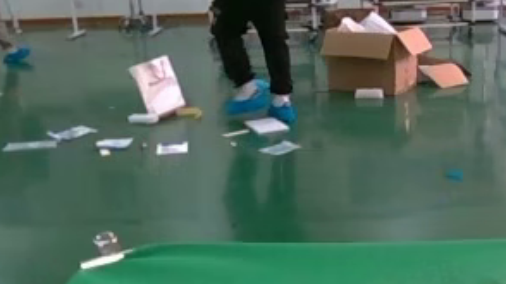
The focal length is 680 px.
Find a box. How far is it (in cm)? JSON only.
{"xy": [362, 59], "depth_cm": 404.6}
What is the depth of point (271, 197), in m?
2.701
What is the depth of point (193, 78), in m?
4.483
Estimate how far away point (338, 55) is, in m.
4.123
